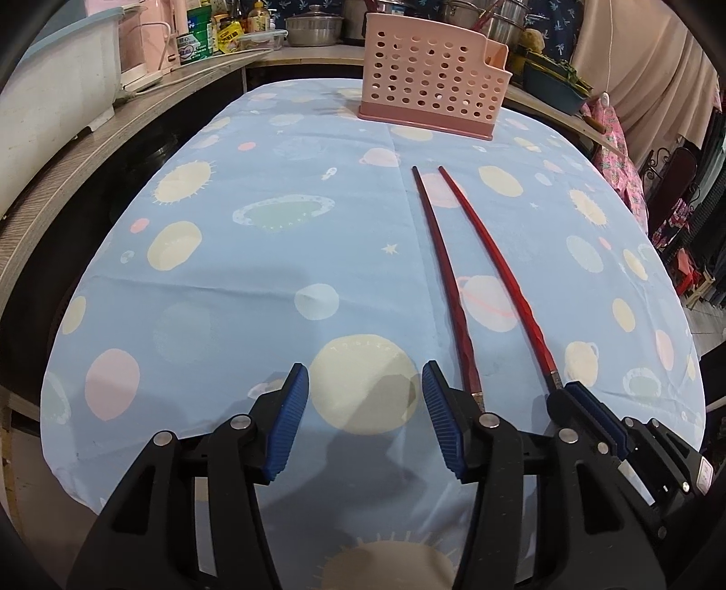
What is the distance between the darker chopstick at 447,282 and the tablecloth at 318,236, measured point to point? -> 8.7 centimetres
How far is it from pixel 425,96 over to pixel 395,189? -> 16.7 centimetres
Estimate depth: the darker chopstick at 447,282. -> 16.4 centimetres
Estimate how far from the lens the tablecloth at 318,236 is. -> 17.7 centimetres
